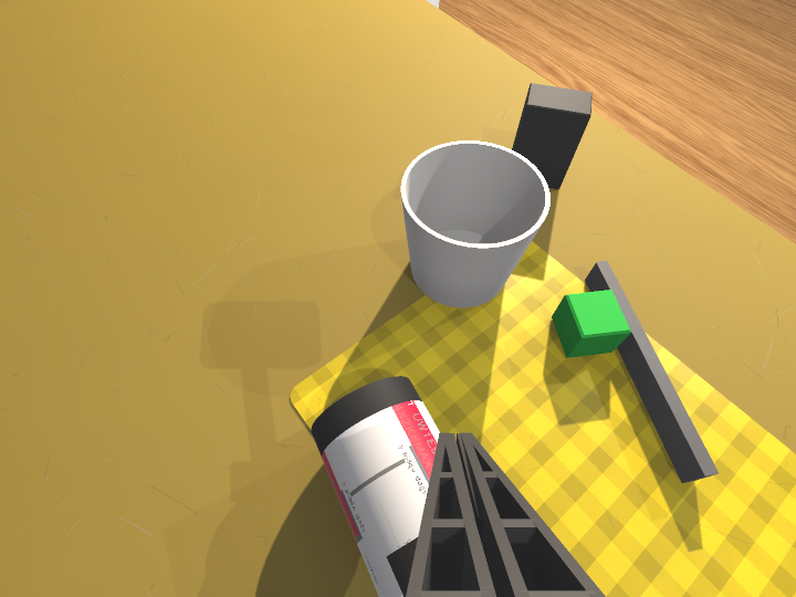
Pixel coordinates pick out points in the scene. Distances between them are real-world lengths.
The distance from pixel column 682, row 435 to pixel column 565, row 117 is 22.3 centimeters.
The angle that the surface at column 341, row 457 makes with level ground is 45°.
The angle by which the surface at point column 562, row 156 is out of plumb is 0°.
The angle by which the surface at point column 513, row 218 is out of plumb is 6°.
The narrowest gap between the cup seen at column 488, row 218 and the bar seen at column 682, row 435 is 5.4 centimeters.
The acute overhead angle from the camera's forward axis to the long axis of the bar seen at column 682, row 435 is 10°.
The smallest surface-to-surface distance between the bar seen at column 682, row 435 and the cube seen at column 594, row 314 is 0.4 centimeters.
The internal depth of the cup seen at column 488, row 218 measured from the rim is 7.5 centimeters.
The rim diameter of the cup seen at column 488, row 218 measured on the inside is 8.3 centimeters.
